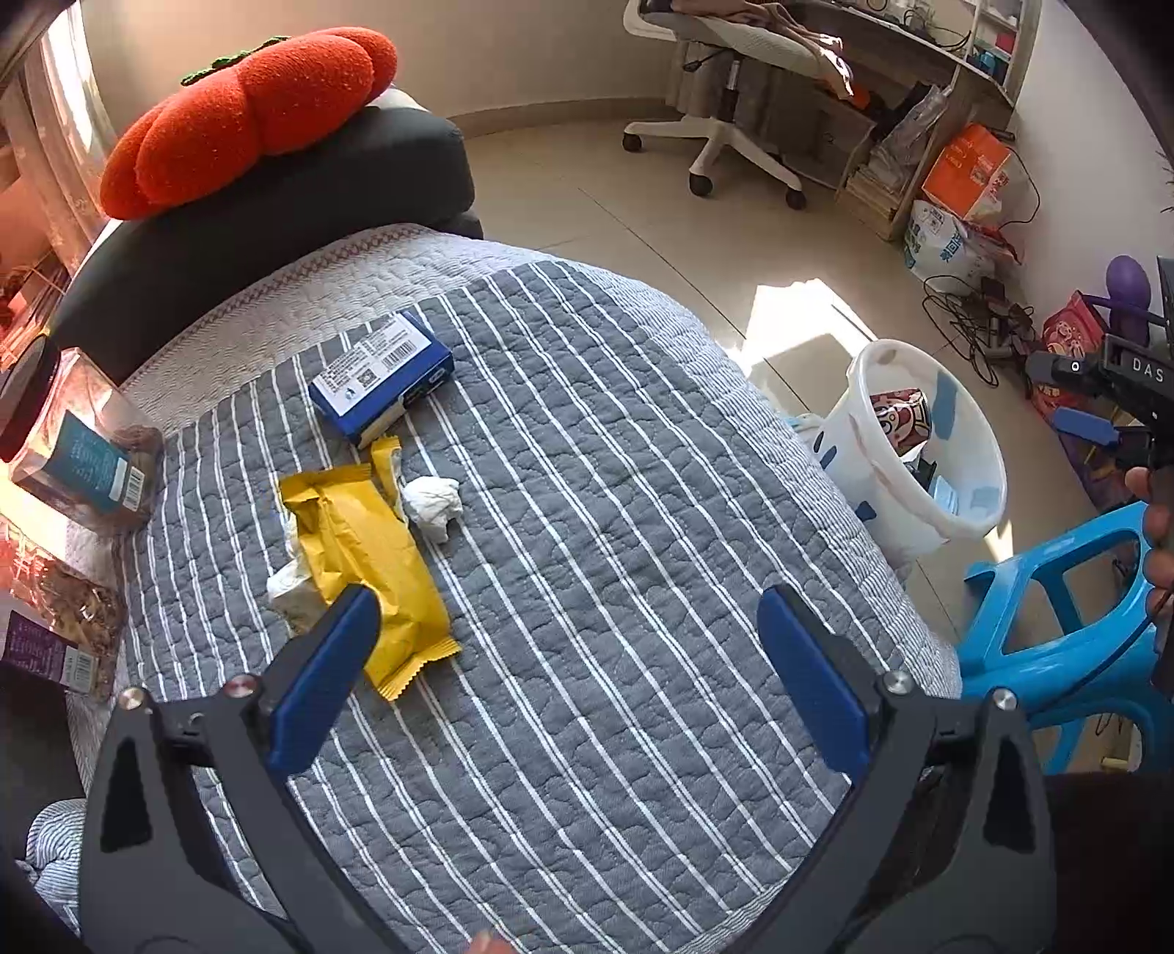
How far does the blue box lie from the point of view of this shot in inches?
10.9
Find the true width of the crumpled white tissue. I need it in inches.
1.3
Depth comparison between the yellow wrapper and the striped bed cover: which is farther?
striped bed cover
